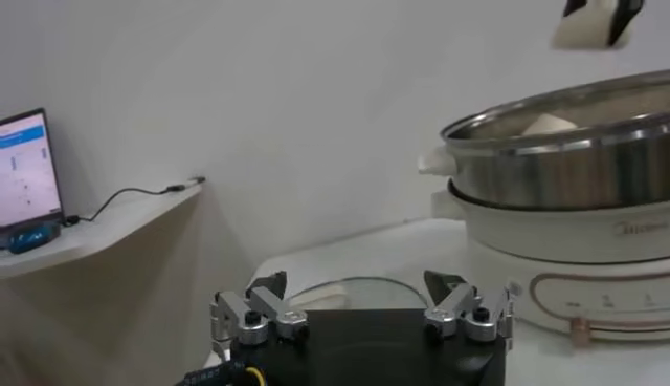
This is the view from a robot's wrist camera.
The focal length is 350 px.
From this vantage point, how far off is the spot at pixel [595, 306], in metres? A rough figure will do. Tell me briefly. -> Depth: 0.32 metres.
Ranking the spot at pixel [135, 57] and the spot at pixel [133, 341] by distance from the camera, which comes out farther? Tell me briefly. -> Farther: the spot at pixel [133, 341]
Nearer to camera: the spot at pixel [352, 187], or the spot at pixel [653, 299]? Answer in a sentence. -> The nearer one is the spot at pixel [653, 299].
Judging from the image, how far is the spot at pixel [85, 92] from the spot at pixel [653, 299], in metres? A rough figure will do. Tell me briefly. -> 0.96 metres
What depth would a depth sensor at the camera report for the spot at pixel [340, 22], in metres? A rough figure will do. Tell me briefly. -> Roughly 0.67 metres.
